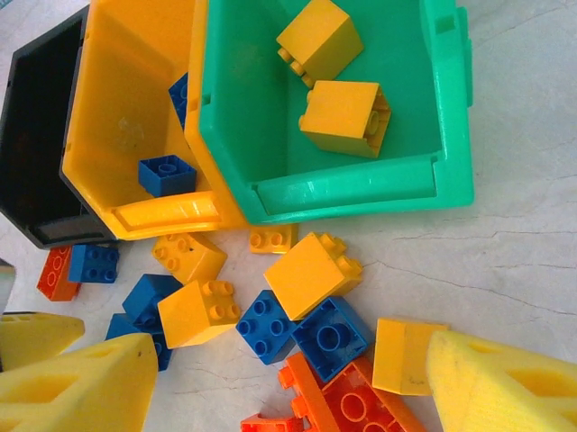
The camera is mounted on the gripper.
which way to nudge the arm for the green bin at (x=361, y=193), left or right Right.
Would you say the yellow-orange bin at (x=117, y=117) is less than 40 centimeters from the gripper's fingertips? Yes.
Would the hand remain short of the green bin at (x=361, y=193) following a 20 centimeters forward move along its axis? No.
